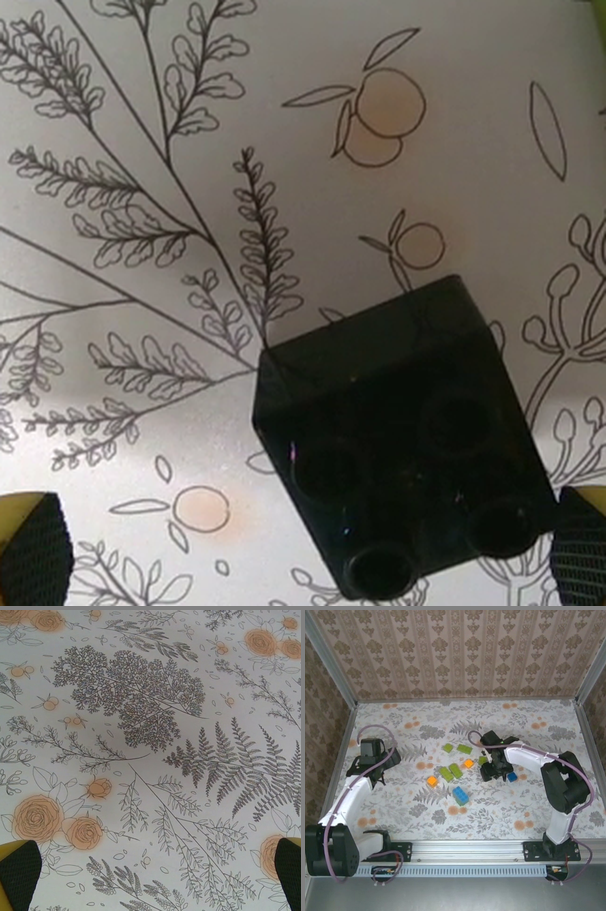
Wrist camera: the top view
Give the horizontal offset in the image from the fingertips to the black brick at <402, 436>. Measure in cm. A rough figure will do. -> right 1
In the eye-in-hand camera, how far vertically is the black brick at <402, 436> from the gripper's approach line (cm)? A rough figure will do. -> up 1
